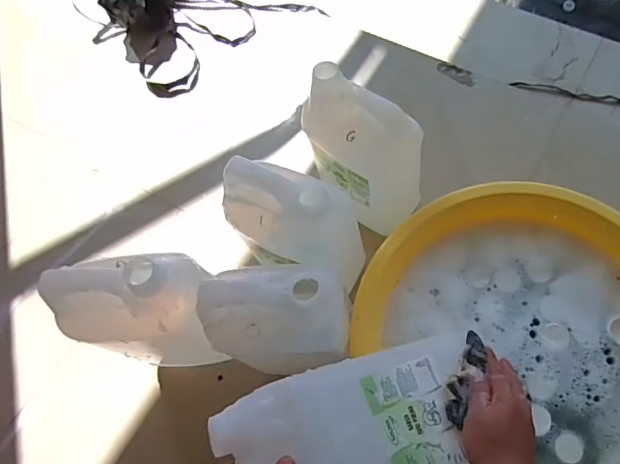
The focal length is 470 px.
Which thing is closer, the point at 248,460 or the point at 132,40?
the point at 248,460

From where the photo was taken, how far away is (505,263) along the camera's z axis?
2.370ft

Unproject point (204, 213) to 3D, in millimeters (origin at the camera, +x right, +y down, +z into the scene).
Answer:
(-219, -37, 1073)

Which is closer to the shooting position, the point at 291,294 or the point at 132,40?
the point at 291,294

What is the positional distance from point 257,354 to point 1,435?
604 millimetres

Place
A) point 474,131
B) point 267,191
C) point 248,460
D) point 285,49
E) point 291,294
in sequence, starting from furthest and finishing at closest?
point 285,49 > point 474,131 > point 267,191 > point 291,294 > point 248,460

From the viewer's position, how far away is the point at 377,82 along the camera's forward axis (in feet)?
3.580

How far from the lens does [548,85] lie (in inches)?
47.86

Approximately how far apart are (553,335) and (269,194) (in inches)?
18.71

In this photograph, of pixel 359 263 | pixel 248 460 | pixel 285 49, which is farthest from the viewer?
pixel 285 49

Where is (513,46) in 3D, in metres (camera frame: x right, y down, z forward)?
(0.590, -0.534, 1.287)

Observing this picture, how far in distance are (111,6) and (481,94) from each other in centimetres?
92.0

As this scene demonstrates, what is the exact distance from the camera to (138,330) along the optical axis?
666mm

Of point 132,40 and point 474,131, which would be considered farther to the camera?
point 132,40

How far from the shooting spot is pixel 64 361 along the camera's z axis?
92.1cm

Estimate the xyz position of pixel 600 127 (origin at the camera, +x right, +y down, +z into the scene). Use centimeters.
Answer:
(62.9, -22.6, 93.0)

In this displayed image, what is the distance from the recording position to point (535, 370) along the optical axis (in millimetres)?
650

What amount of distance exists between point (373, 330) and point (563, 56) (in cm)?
103.3

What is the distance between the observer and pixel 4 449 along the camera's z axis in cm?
91.8

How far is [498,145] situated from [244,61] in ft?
2.200

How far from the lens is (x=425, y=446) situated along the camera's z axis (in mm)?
466

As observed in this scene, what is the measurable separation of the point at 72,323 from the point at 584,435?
0.720 meters

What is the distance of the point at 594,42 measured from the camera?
1.216 m
